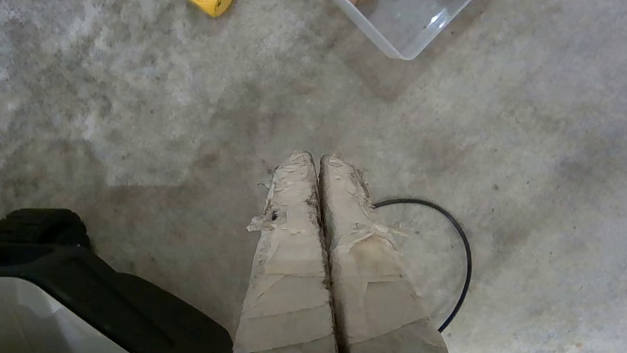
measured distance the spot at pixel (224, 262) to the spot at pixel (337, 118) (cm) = 25.1
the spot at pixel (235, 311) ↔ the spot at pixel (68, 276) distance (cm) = 28.8
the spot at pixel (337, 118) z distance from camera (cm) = 52.3
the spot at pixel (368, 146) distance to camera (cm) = 52.9
